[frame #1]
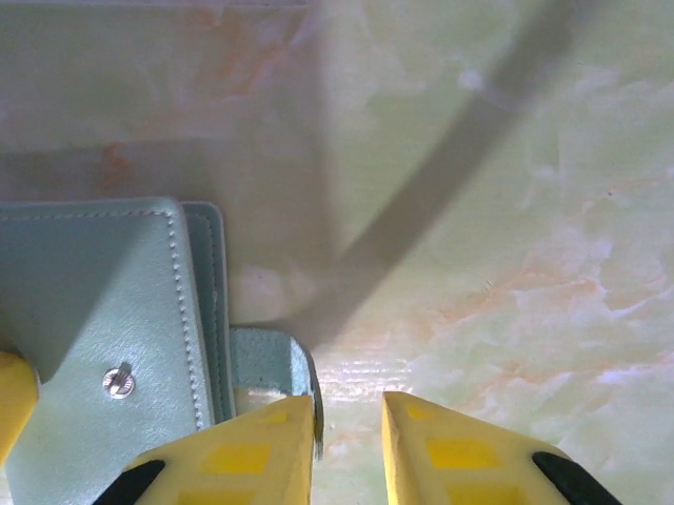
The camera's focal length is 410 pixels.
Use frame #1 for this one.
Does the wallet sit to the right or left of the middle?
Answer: left
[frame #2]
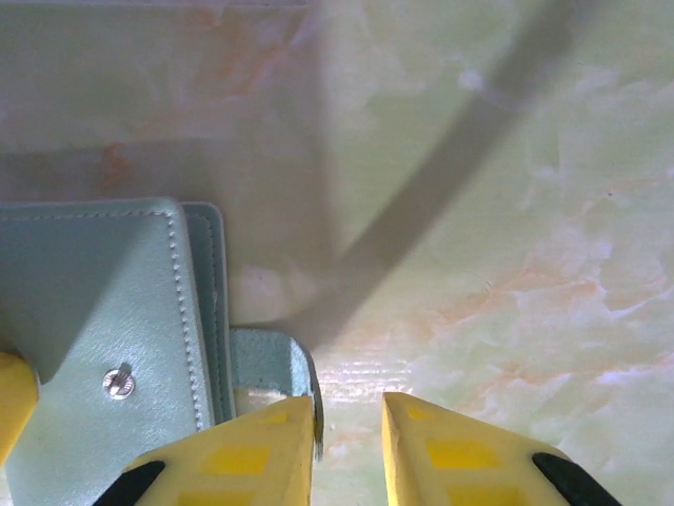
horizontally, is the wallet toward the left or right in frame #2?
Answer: left
